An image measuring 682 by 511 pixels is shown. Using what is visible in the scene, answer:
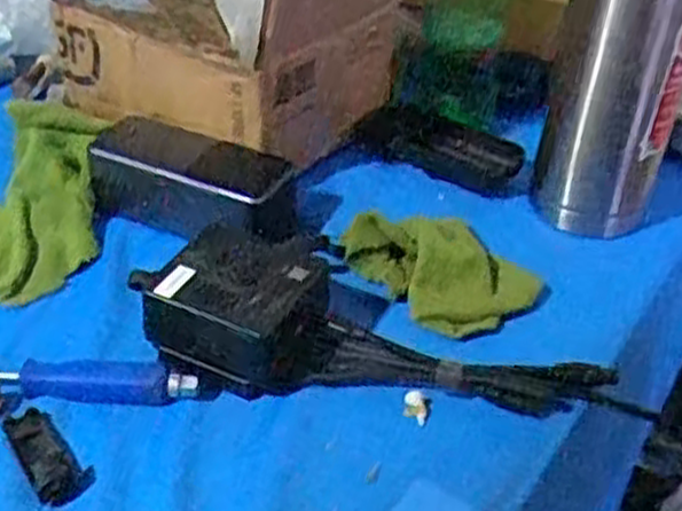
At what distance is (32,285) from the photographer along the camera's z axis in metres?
0.533

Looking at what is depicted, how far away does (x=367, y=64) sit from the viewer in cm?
63.8

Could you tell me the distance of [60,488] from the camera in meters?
0.425

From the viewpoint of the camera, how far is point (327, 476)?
0.448 metres

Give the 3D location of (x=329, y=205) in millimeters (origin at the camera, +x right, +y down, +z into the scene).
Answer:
(-8, -34, 623)

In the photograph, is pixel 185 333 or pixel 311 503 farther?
pixel 185 333

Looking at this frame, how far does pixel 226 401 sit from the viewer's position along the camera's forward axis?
18.59 inches

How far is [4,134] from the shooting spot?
2.133 ft

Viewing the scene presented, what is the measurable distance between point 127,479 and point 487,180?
36.0 centimetres

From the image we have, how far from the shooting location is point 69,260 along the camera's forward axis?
0.547m

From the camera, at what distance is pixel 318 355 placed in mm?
479

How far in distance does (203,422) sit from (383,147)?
290 mm

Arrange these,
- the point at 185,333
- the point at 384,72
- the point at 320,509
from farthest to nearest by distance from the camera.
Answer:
the point at 384,72 > the point at 185,333 > the point at 320,509

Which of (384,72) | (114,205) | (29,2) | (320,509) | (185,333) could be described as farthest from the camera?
(29,2)

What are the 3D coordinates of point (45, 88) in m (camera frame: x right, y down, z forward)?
(-0.229, -0.129, 0.707)

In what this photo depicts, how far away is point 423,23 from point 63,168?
0.271m

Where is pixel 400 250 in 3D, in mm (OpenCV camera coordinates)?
(35, -3, 547)

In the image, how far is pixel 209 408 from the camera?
0.467 meters

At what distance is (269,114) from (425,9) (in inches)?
5.84

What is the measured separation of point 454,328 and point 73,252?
23.2 centimetres

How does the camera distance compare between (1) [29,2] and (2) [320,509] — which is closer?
(2) [320,509]

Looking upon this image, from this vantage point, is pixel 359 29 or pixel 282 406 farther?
pixel 359 29

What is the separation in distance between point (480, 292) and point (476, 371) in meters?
0.067
